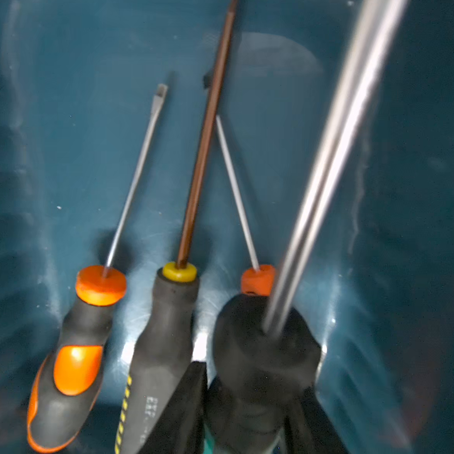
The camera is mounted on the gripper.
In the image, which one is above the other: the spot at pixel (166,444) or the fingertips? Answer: the fingertips
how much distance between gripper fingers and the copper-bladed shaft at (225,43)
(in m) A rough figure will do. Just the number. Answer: 0.11
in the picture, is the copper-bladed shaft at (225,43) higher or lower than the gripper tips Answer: higher
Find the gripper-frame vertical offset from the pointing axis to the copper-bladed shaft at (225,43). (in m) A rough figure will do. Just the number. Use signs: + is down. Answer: -0.10
